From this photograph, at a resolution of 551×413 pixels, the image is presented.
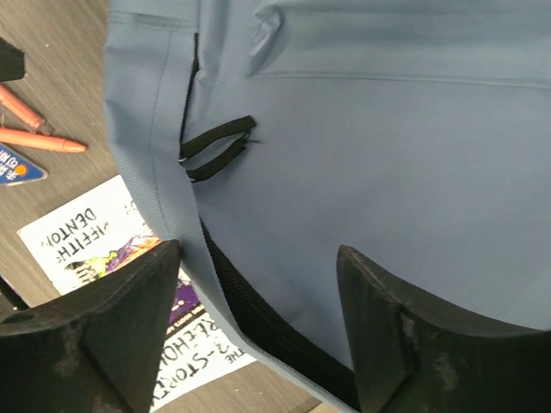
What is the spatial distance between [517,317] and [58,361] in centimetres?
27.5

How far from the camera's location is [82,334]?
0.068 meters

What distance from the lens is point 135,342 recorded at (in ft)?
0.320

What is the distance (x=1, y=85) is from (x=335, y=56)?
10.40 inches

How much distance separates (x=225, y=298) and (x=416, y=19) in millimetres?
203

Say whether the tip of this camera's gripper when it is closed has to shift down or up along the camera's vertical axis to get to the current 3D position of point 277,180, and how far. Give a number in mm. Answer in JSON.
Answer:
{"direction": "up", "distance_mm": 34}

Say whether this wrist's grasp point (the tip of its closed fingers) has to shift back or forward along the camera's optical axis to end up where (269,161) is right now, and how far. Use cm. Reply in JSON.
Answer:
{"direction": "forward", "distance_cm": 8.5}

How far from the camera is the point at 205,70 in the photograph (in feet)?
0.765

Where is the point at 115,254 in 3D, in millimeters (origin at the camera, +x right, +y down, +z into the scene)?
(-134, 40, 307)

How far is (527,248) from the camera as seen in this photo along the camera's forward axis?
248 millimetres

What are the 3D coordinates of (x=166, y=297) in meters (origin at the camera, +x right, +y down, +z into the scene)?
(-0.038, 0.032, 0.128)

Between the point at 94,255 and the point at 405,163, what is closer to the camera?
the point at 405,163

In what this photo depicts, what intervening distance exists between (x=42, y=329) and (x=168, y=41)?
21.3 centimetres

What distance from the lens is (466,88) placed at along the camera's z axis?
23.7cm

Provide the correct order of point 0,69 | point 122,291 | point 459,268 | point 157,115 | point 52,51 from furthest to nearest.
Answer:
1. point 52,51
2. point 459,268
3. point 157,115
4. point 0,69
5. point 122,291

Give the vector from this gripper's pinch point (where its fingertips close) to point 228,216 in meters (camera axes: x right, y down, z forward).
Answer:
(-0.021, -0.011, 0.078)

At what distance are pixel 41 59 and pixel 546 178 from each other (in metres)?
0.379

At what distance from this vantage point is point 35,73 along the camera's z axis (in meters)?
0.292

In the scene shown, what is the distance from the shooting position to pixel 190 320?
1.057ft

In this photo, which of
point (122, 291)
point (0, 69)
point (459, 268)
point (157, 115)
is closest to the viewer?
point (122, 291)

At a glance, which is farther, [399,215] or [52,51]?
[52,51]

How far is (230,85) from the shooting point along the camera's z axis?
0.782 feet

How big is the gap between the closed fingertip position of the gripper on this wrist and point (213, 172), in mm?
90

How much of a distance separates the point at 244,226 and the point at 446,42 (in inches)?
6.66

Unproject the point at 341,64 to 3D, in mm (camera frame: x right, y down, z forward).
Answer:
(41, -88, 233)

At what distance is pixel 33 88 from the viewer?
0.966 feet
